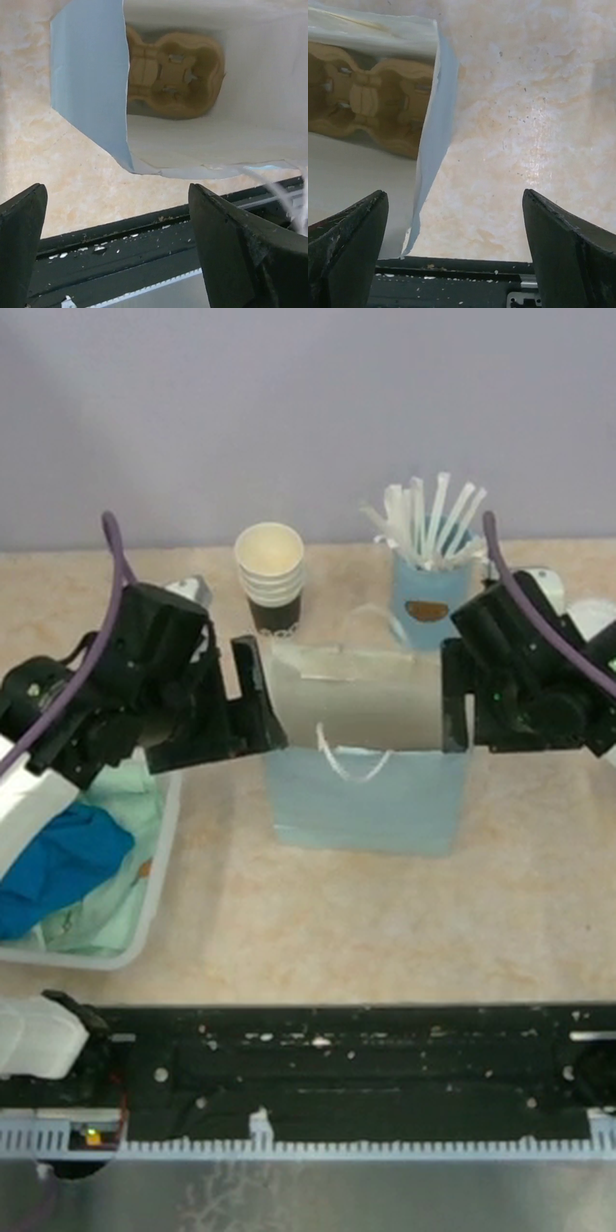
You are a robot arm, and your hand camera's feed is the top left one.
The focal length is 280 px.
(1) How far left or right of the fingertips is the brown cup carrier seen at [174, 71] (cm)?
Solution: Right by 8.0 centimeters.
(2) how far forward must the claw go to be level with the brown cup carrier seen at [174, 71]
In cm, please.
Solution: About 26.0 centimeters.
